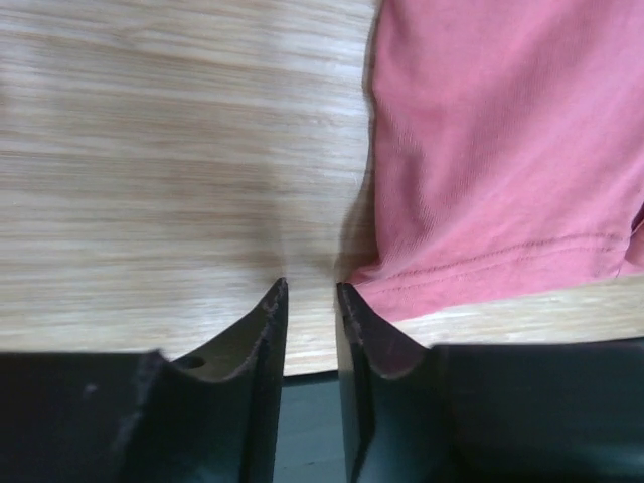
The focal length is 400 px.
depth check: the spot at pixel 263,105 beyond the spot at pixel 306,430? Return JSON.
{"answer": false}

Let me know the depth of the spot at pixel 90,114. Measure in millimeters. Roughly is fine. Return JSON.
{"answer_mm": 105}

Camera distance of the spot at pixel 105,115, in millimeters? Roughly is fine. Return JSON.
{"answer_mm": 106}

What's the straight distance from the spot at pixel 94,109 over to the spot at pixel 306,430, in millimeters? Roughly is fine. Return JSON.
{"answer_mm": 170}

